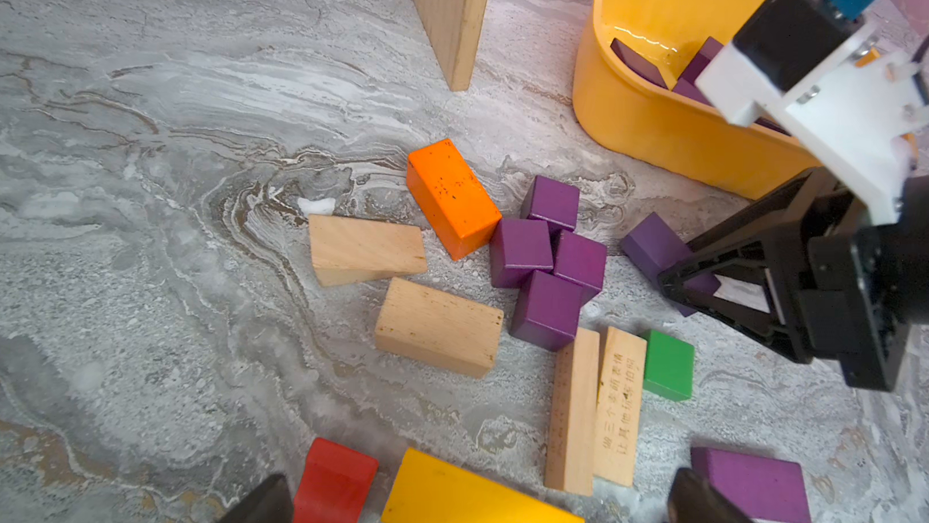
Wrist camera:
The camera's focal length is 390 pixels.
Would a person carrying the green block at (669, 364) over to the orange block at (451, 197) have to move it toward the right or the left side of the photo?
Left.
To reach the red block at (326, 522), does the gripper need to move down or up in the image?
Down.
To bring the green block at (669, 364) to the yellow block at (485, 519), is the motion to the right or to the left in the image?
Left.
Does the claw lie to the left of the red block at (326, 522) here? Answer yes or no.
No.
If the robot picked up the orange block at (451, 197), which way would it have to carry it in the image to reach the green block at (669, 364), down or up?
Down.
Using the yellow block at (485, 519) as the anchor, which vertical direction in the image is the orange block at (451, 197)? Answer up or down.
Up.
